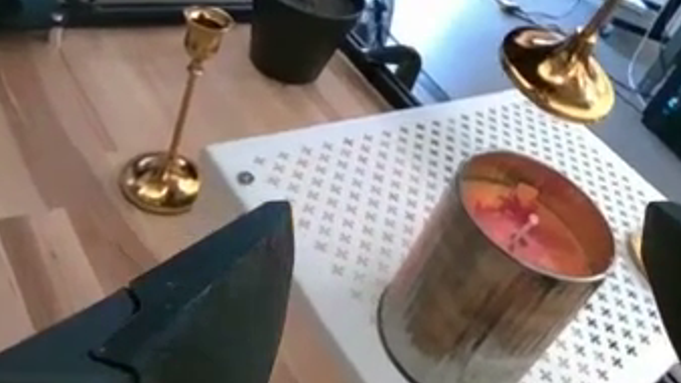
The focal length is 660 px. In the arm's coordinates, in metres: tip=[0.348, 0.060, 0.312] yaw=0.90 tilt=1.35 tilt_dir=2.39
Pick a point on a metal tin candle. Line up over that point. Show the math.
Metal tin candle: pixel (508, 265)
Going straight down, the gripper lands: below the picture
Gap right in the picture ≈ 0.058 m
Gap up in the picture ≈ 0.092 m
Picture right, in the arm's axes = (cos(yaw), sin(yaw)) = (cos(0.90), sin(0.90)) = (0.622, 0.783)
Picture up, in the arm's axes = (-sin(yaw), cos(yaw)) = (-0.783, 0.622)
Move = gap right × picture right + gap up × picture up = 0.058 × (0.622, 0.783) + 0.092 × (-0.783, 0.622) = (-0.036, 0.103) m
Goal = tip + move = (0.348, 0.060) + (-0.036, 0.103) = (0.312, 0.163) m
Length of the move = √((-0.036)² + 0.103²) = 0.109 m
Lined up to begin with (within 0.02 m)? 0.109 ≥ 0.02, so no
